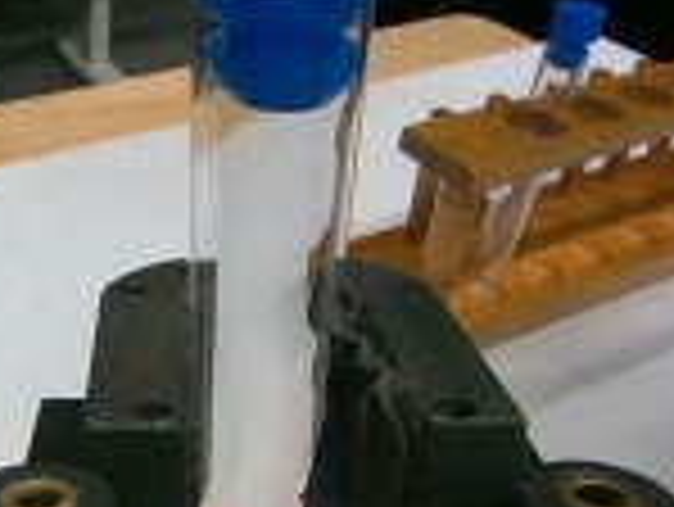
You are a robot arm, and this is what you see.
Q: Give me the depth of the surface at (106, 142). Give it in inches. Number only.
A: 18.9
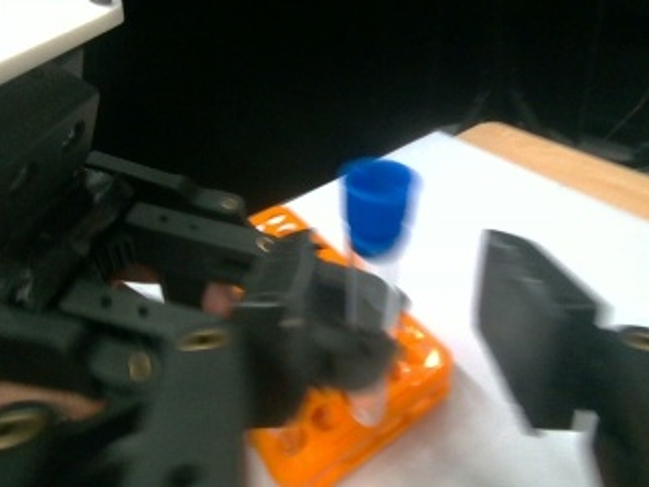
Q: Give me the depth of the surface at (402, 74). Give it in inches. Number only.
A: 52.4
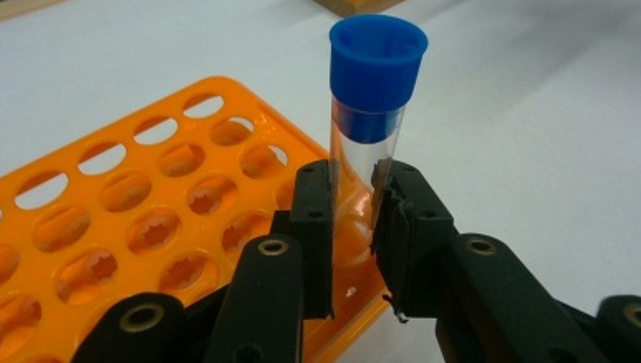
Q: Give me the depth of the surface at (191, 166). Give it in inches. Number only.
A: 5.5
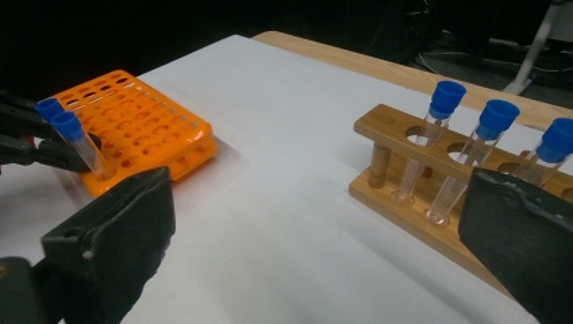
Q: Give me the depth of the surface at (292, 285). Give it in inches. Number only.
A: 8.7
